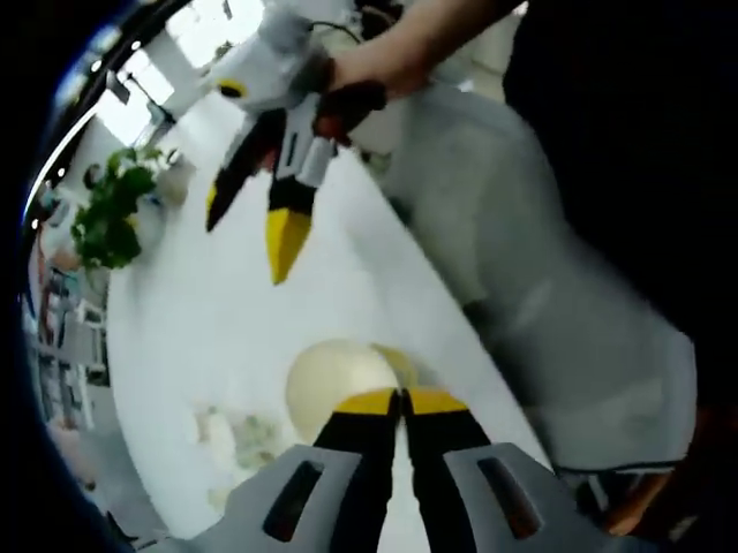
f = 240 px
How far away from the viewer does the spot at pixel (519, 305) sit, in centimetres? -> 23
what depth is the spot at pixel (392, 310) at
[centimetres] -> 27
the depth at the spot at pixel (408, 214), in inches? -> 12
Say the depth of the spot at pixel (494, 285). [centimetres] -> 25
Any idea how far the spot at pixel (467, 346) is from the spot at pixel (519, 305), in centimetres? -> 7
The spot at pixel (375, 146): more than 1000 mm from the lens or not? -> no
